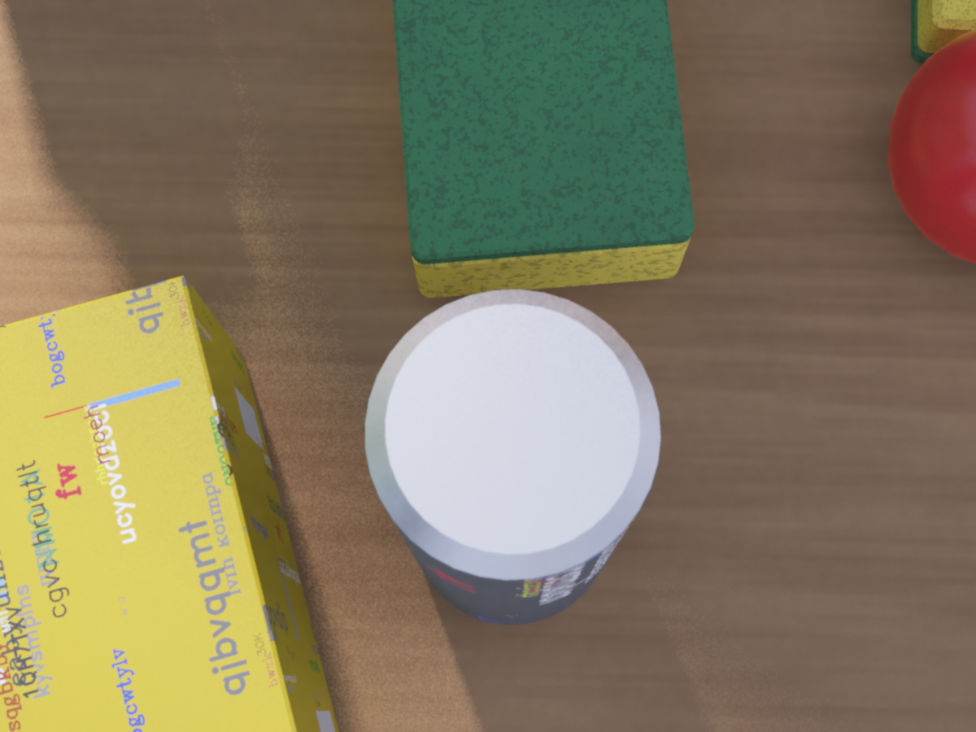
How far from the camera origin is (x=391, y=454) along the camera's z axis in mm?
245

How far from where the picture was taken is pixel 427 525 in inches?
9.54

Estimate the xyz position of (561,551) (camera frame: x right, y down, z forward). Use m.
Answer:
(0.013, 0.032, 0.241)

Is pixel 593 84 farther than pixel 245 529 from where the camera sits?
Yes

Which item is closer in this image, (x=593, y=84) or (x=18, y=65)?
(x=593, y=84)

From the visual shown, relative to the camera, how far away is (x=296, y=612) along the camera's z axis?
346 millimetres

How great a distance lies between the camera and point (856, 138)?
15.81 inches

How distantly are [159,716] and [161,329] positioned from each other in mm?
84

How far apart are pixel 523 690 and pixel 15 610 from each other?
13.3 centimetres

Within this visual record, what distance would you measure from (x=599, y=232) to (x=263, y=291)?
0.327 feet

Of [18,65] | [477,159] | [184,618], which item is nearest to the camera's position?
[184,618]

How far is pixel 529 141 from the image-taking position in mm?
363

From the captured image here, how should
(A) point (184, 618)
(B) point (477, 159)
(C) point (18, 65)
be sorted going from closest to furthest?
(A) point (184, 618)
(B) point (477, 159)
(C) point (18, 65)

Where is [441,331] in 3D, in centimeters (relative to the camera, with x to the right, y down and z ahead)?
(-0.8, -0.6, 25.0)

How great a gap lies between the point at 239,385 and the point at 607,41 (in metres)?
0.133

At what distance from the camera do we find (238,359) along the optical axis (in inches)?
14.73

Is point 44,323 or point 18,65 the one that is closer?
point 44,323

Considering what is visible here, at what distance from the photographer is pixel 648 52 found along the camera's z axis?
36.9cm

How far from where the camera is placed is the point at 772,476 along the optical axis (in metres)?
0.378

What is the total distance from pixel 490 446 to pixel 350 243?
164mm

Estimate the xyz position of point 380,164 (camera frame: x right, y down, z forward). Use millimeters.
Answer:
(-31, -58, 402)

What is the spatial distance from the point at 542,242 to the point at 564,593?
0.324 feet

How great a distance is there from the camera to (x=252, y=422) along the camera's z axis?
36.6 cm
